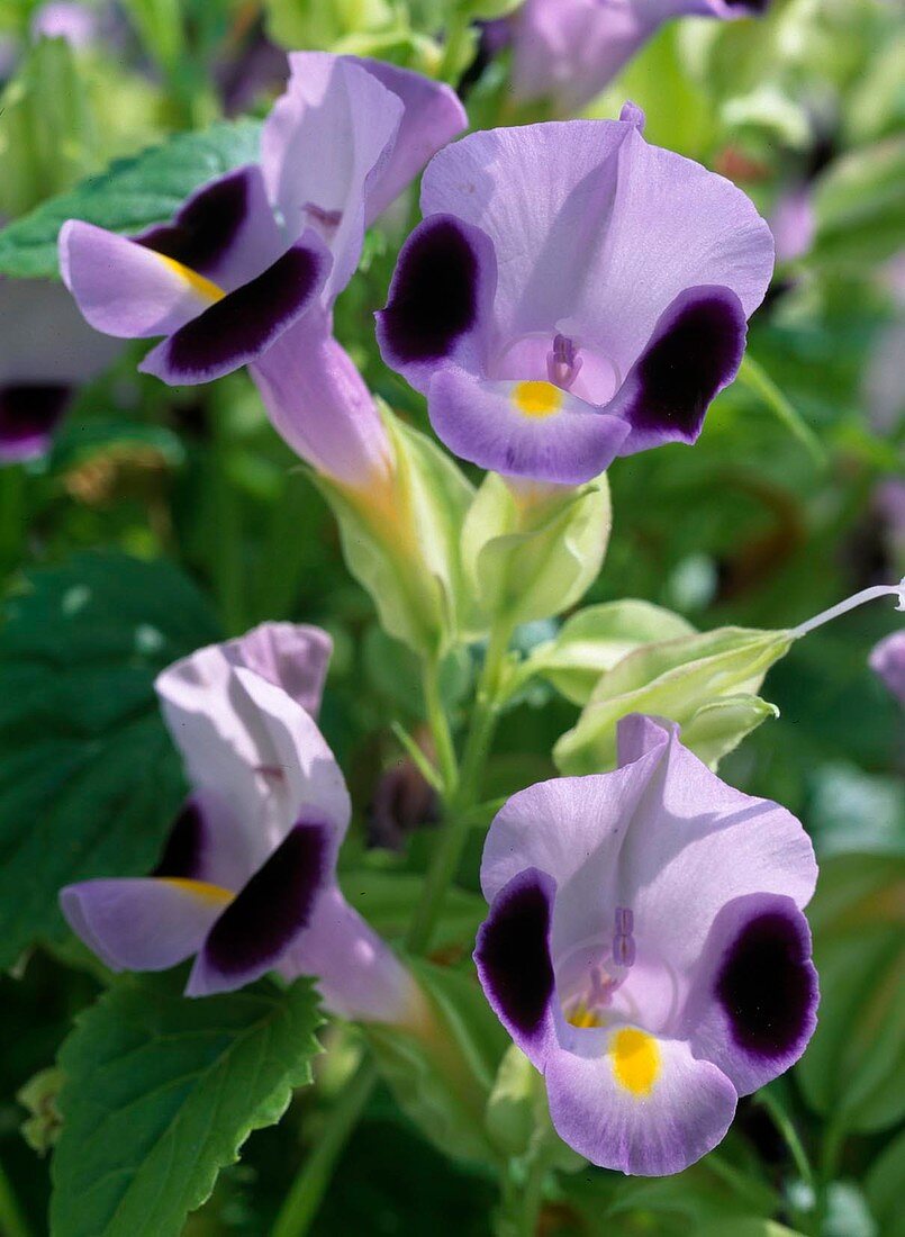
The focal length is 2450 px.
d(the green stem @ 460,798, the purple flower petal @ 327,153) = 4.9 cm
